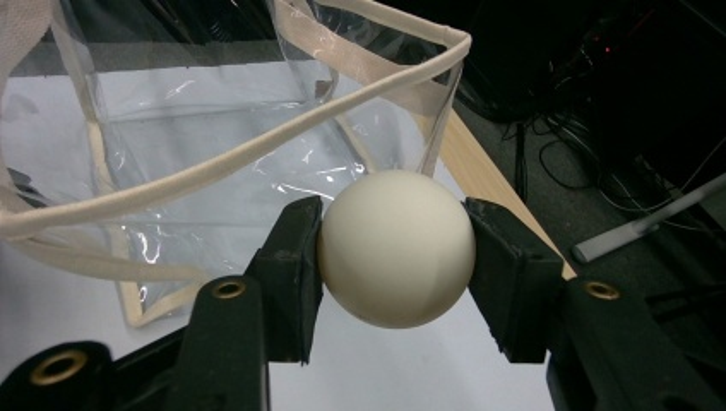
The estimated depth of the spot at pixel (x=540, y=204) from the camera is 135.9 cm.
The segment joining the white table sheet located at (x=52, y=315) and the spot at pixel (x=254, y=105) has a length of 26.1 cm.
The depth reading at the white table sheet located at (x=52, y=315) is 25.5 cm.
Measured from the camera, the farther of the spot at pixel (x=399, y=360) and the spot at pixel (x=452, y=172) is the spot at pixel (x=452, y=172).
